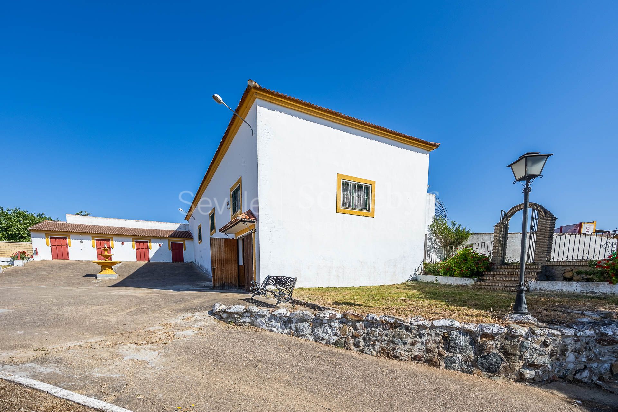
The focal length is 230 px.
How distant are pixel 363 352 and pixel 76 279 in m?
17.2

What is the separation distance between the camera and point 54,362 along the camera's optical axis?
2953 millimetres

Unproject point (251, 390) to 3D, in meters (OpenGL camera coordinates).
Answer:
(-0.69, -2.22, -2.78)

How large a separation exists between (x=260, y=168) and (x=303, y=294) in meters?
4.01

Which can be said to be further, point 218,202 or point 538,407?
point 218,202

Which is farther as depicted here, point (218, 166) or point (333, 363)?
point (218, 166)

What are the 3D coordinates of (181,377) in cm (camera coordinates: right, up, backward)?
(-158, -213, -286)

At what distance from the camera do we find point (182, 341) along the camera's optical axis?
385cm

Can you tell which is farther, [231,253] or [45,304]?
[231,253]

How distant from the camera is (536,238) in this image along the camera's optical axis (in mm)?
8000

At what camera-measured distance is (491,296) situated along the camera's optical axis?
6160 mm

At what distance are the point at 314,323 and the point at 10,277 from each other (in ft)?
65.8

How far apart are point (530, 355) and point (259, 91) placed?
853 cm

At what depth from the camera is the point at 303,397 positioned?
276cm

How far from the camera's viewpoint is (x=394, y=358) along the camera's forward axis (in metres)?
4.00

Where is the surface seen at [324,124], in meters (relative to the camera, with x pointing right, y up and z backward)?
(0.55, 2.96, -8.38)

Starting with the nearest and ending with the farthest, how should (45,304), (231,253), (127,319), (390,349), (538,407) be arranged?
(538,407)
(390,349)
(127,319)
(45,304)
(231,253)

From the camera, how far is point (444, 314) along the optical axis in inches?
173

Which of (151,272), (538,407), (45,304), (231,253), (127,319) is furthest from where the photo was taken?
(151,272)

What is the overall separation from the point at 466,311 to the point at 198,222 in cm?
1968

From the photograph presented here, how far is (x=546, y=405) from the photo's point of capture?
3.04 metres

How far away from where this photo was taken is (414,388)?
316 centimetres

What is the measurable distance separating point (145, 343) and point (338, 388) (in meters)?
3.08
